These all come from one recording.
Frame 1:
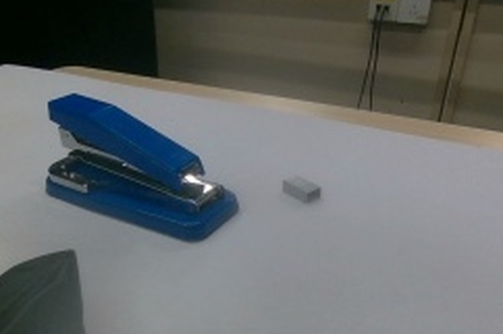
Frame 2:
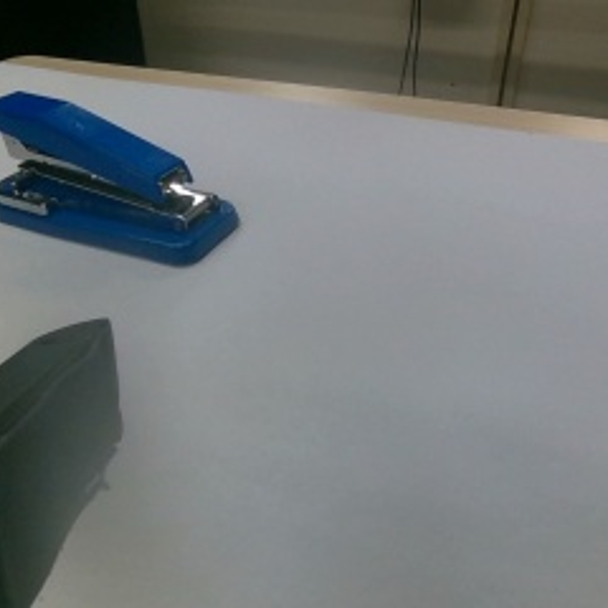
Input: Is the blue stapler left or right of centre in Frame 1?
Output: Left
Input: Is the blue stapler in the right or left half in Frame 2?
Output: Left
